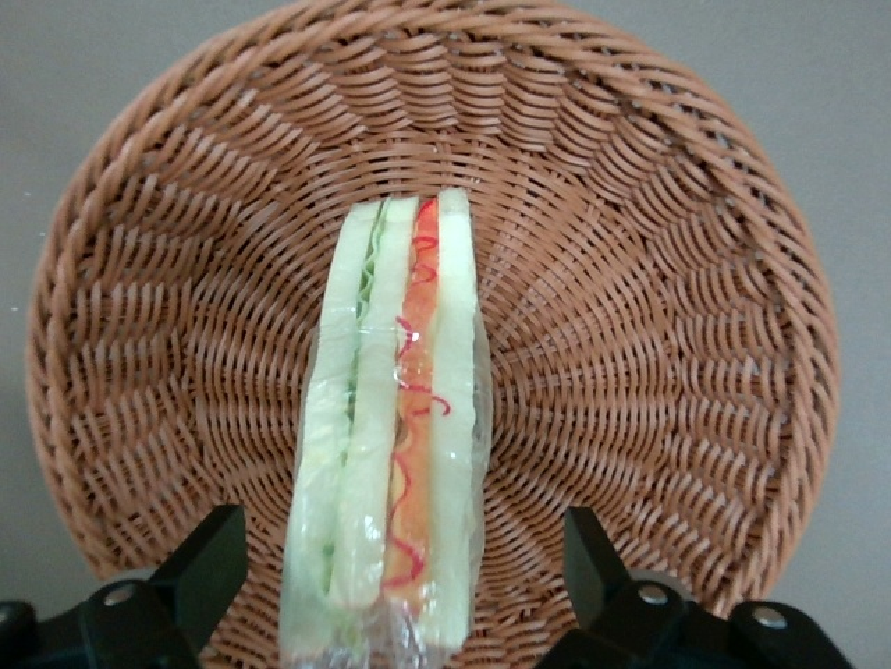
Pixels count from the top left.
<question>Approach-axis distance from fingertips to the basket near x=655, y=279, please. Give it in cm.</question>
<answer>Approx. 7.3 cm</answer>
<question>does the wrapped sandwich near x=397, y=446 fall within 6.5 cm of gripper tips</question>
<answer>Yes</answer>
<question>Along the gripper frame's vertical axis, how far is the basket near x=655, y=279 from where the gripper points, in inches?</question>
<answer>Up: 2.6 in</answer>
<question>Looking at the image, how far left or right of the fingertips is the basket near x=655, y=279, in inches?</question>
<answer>Right: 3.9 in</answer>
